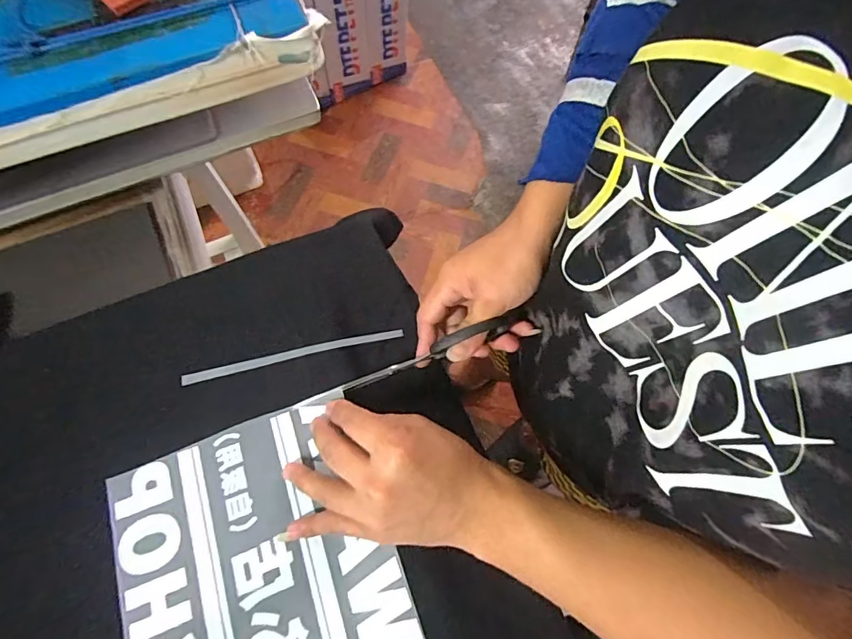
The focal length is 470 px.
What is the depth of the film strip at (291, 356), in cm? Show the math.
Edges: (181, 380), (402, 331)
True size ≈ 19.2 cm
Size in the image = √((402 - 181)² + (380 - 331)²) = 226 px
Distance from the camera = focal length × true size / size in the image = 470 × 19.2 / 226 = 39.9 cm
